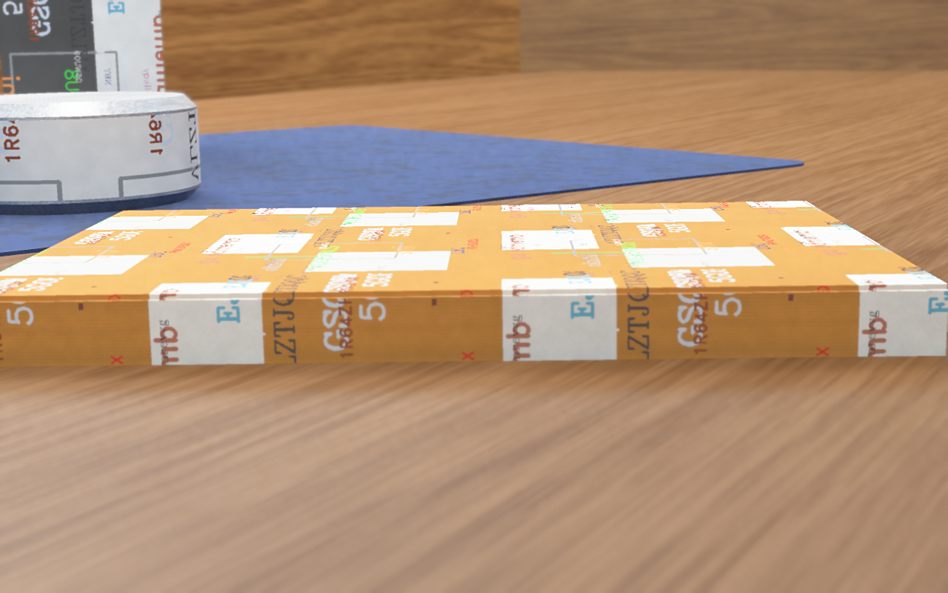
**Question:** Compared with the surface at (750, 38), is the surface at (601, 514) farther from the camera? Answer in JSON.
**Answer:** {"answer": false}

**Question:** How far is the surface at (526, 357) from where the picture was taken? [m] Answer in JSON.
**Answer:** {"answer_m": 0.254}

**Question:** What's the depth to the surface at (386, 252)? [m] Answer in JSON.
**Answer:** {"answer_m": 0.296}

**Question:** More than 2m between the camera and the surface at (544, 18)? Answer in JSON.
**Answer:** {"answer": true}

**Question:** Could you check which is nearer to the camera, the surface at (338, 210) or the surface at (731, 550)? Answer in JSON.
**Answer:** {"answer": "surface at (731, 550)"}

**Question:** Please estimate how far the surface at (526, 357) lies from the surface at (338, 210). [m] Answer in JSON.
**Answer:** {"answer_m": 0.122}

